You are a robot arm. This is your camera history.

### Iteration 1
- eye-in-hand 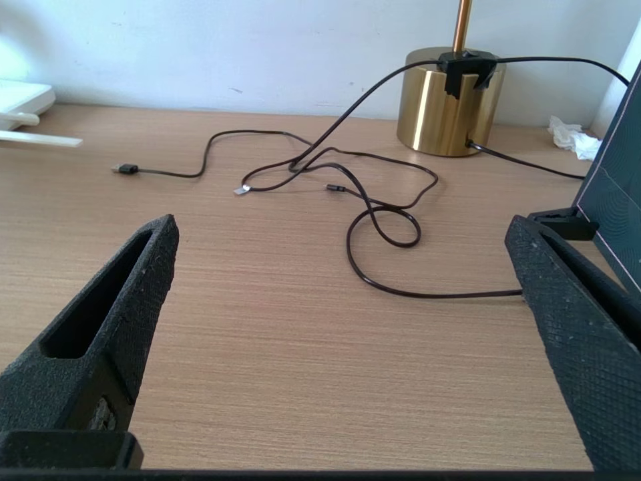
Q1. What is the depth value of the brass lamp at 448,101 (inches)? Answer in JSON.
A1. {"answer_in": 19.5}

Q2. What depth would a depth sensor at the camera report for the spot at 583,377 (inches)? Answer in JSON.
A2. {"answer_in": 3.4}

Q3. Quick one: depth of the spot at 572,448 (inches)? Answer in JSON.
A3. {"answer_in": 10.1}

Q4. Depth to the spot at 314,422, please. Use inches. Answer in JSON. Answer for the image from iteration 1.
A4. {"answer_in": 10.4}


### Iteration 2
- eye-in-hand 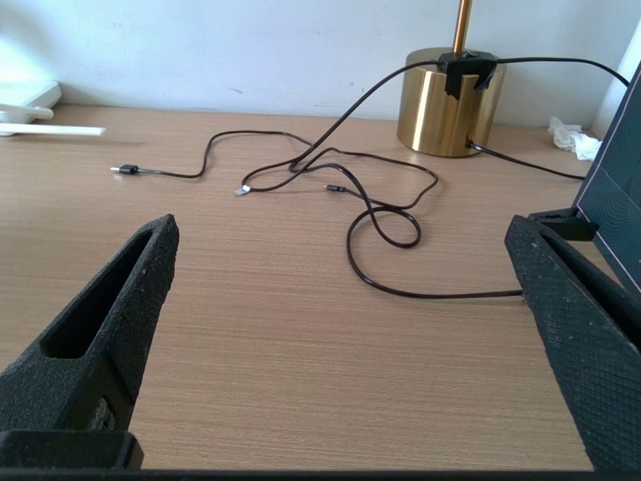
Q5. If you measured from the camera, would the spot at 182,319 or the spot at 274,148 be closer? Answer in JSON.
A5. {"answer": "spot at 182,319"}

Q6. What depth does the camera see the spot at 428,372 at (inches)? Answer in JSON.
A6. {"answer_in": 11.7}

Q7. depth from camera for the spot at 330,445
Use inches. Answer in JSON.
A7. {"answer_in": 9.9}

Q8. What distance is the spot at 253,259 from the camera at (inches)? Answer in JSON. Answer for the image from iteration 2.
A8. {"answer_in": 15.0}

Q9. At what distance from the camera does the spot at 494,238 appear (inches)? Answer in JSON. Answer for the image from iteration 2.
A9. {"answer_in": 16.5}

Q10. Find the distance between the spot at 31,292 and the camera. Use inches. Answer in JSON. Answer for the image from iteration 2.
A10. {"answer_in": 13.4}

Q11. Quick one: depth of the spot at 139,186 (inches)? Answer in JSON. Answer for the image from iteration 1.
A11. {"answer_in": 18.4}

